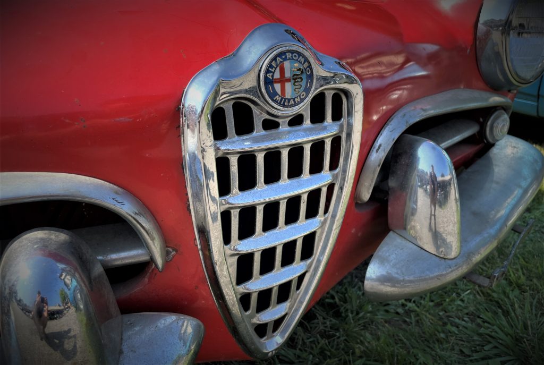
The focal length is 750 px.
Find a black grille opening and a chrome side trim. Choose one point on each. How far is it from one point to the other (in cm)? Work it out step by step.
Black grille opening: pixel (223, 176), depth ≈ 83.4 cm
Chrome side trim: pixel (416, 116), depth ≈ 97.3 cm
Difference across the image ≈ 25.3 cm
Depth difference = 97.3 − 83.4 = 13.9 cm
Straight-line distance = √(difference across the image² + depth difference²) = √(25.3² + 13.9²) = 28.9 cm
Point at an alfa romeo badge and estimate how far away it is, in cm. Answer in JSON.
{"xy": [287, 78], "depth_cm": 78.6}
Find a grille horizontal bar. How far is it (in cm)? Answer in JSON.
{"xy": [277, 138], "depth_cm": 80.3}
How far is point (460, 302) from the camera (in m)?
1.217
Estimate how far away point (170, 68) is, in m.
0.754
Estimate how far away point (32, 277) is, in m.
0.707
